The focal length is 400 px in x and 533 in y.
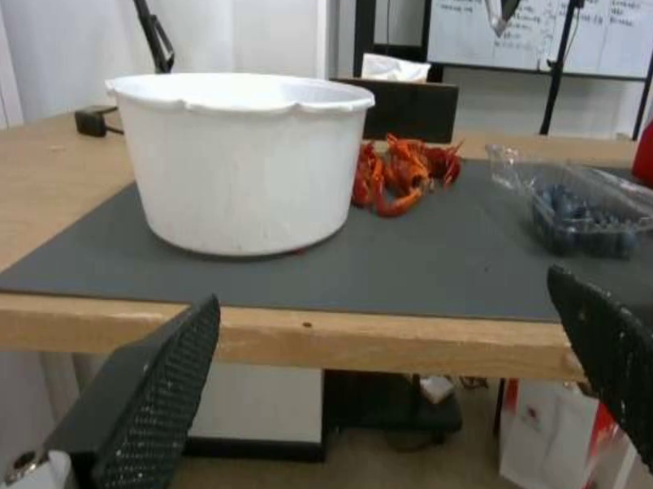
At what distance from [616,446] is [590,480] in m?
0.113

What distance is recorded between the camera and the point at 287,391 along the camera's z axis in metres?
1.104

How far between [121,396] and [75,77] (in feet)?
3.194

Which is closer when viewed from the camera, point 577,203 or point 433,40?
point 577,203

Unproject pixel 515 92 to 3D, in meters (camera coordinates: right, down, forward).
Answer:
(1.287, -0.776, 2.642)

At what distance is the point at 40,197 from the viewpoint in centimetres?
42.2

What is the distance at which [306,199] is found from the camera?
31.3 cm

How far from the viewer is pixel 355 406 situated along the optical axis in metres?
1.250

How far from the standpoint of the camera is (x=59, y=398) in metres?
0.925

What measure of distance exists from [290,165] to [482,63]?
2.468m

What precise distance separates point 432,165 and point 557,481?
0.899 meters

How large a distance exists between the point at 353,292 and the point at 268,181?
8.7 cm

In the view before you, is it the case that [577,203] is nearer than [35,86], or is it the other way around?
[577,203]

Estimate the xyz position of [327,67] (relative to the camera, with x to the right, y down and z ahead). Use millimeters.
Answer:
(2, -274, 828)

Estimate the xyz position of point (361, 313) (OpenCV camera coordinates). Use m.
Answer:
(0.023, 0.036, 0.264)

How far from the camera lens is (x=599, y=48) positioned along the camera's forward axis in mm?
2341

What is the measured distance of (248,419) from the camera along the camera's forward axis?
114.3 centimetres

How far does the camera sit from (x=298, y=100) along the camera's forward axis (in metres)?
0.462

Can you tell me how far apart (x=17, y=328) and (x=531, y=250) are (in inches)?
15.65

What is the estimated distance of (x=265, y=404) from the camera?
1.122 meters

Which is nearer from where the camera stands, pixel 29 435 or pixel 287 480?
pixel 29 435

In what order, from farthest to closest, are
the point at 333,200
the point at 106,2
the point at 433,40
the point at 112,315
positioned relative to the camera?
the point at 433,40, the point at 106,2, the point at 333,200, the point at 112,315

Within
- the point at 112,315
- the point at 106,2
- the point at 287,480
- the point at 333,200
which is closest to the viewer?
the point at 112,315
